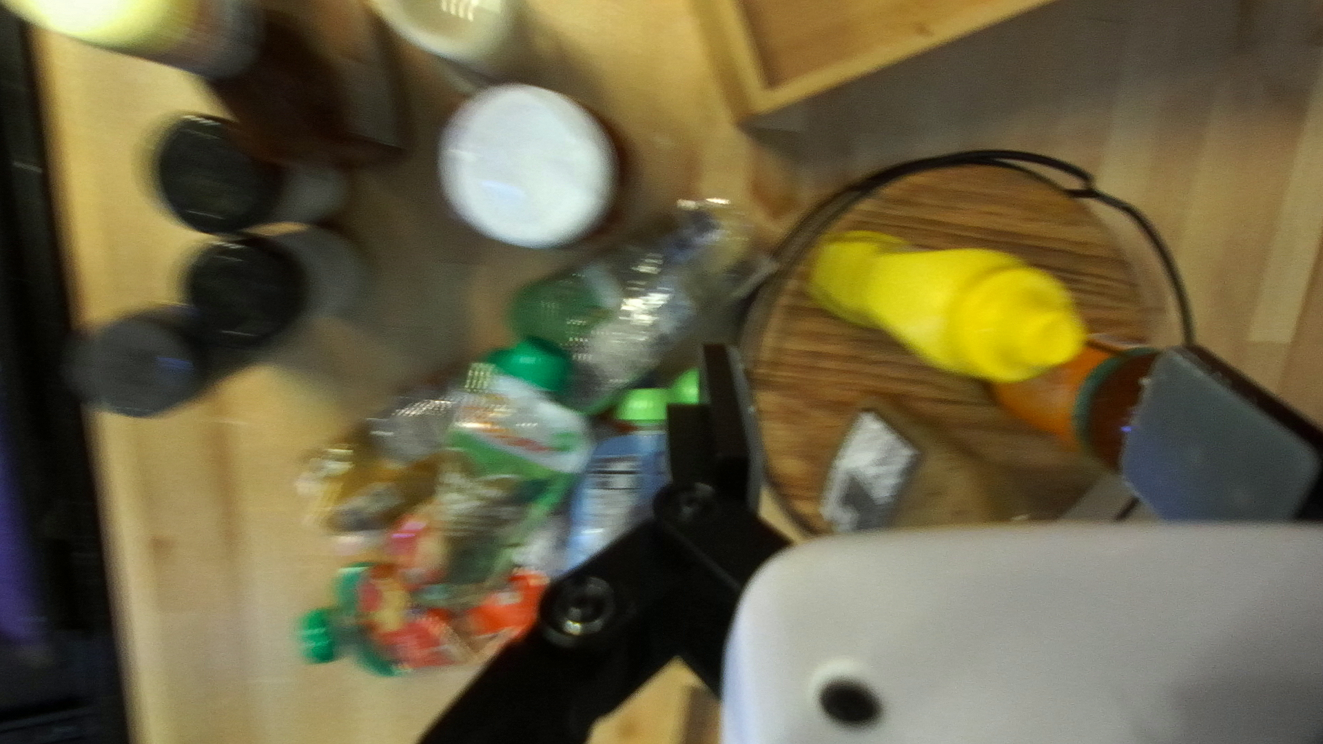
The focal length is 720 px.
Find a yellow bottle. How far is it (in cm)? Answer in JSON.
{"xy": [976, 308], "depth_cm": 25.0}
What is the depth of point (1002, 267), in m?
0.256
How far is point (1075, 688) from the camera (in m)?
0.067
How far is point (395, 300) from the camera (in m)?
0.393
